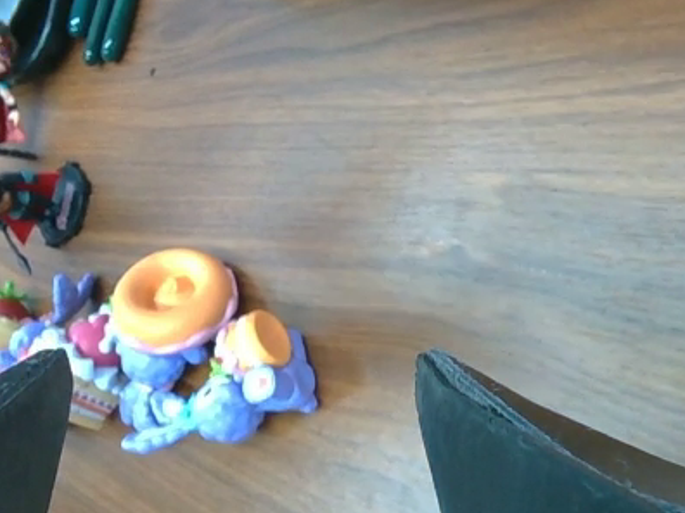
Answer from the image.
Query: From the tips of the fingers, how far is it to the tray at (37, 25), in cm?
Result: It's 43.4 centimeters.
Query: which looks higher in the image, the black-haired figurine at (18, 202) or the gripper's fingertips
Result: The black-haired figurine at (18, 202) is higher in the image.
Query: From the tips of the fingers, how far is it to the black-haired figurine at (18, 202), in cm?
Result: It's 32.1 centimeters.
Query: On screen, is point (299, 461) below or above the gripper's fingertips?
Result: Point (299, 461) appears below the gripper's fingertips in the image.
